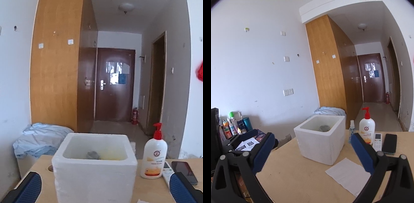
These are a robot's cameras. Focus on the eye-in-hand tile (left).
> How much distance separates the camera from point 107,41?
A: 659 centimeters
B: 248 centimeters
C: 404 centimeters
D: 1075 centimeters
C: 404 centimeters
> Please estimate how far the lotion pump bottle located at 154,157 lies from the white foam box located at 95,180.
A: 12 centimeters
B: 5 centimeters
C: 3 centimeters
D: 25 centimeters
D: 25 centimeters
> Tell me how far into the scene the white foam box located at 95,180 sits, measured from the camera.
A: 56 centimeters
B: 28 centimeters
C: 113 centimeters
B: 28 centimeters
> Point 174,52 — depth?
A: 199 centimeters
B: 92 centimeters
A: 199 centimeters
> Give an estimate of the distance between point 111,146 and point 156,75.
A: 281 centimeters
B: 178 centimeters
A: 281 centimeters
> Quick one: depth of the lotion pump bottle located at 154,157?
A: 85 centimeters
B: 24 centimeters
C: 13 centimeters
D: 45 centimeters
D: 45 centimeters
